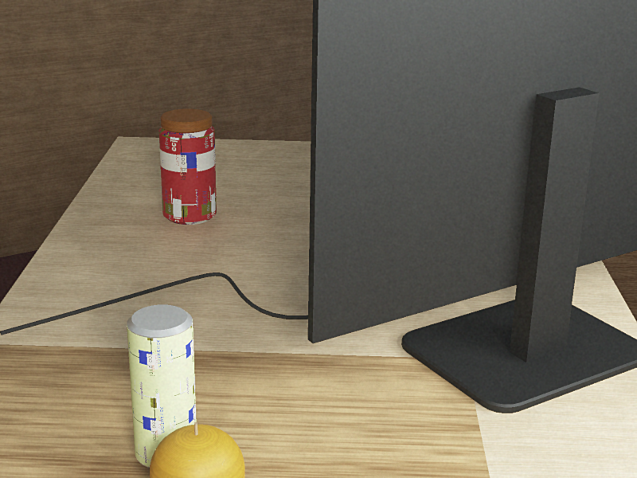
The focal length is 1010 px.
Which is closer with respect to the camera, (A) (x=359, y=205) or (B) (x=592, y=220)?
(A) (x=359, y=205)

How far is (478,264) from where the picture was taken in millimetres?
964

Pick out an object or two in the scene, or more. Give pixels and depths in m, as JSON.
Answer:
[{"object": "can", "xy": [160, 375], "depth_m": 0.811}]

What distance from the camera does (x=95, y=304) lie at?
1.12 meters

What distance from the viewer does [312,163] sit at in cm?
82.5

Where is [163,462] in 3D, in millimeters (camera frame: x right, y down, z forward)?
(-118, 170, 768)

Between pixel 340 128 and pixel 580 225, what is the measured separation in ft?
0.97

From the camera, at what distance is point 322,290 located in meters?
0.87

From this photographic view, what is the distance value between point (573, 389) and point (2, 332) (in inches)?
23.20

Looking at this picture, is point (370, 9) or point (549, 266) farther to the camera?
point (549, 266)

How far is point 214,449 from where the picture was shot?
77.1 cm

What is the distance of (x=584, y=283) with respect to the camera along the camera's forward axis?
47.64 inches

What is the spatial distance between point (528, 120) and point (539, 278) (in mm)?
156

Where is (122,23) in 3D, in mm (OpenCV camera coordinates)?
(-672, -738, 3452)

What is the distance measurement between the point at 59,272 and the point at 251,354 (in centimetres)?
31.0

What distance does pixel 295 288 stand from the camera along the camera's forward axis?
1.18 meters

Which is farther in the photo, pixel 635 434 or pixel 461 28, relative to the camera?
pixel 635 434

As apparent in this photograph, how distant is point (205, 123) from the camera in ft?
4.31
